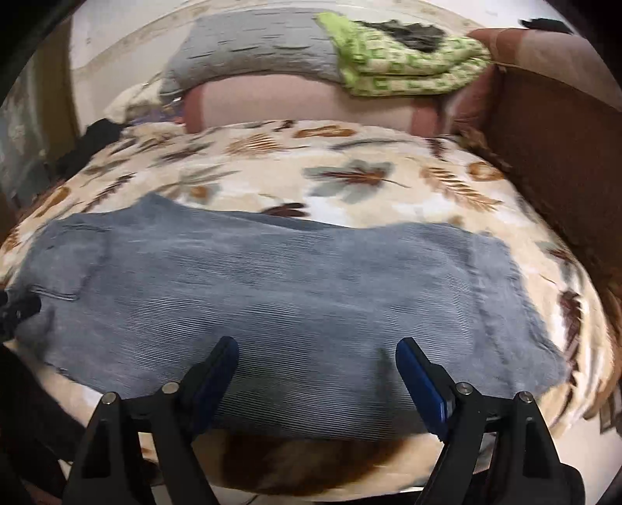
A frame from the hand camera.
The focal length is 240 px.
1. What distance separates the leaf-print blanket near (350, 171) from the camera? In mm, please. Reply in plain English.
The leaf-print blanket near (350, 171) sits about 337 millimetres away.
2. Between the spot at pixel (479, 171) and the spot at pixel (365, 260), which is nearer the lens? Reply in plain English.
The spot at pixel (365, 260) is nearer the lens.
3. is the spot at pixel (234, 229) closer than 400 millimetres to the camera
yes
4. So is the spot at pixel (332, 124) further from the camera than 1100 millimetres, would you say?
no
